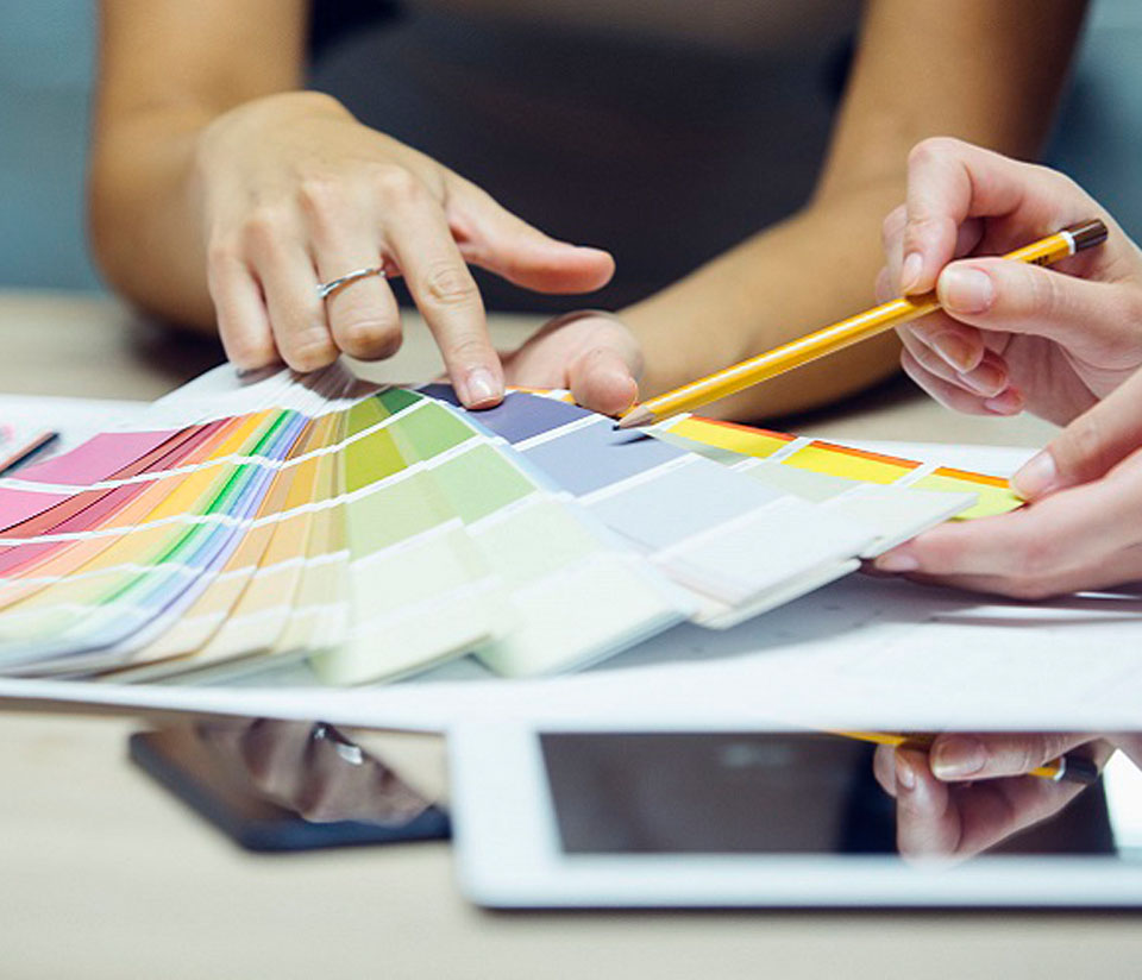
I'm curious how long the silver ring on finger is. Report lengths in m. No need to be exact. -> 0.02 m
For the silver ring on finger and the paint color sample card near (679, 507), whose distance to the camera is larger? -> the silver ring on finger
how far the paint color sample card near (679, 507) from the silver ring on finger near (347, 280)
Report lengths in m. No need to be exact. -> 0.18 m
